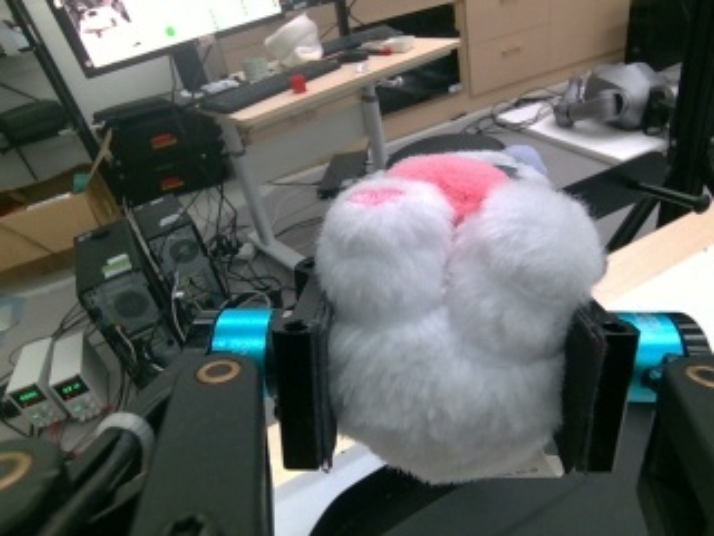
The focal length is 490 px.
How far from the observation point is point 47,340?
146.7 centimetres

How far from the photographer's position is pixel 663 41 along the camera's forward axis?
258.7 centimetres

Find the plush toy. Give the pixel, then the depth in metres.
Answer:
(460,324), 0.073 metres

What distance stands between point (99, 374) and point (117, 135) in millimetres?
1345

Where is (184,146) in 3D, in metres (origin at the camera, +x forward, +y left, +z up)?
(2.484, 0.864, 0.612)

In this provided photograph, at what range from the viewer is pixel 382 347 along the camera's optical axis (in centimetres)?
7.5

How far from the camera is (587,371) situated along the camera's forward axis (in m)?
0.071

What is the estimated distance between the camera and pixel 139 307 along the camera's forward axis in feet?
4.368

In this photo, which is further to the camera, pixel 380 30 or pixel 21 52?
pixel 21 52

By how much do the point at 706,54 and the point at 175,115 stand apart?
7.080 ft

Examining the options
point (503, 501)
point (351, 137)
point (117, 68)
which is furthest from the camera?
point (351, 137)

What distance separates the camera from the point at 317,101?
1289 mm

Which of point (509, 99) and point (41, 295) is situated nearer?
point (41, 295)

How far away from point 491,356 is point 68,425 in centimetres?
160.8

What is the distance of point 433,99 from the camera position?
2.691 meters

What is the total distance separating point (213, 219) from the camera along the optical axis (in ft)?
7.405

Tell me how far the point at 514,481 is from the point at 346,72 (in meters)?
1.328

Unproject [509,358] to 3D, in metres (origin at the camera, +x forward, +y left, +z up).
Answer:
(0.073, -0.024, -0.014)
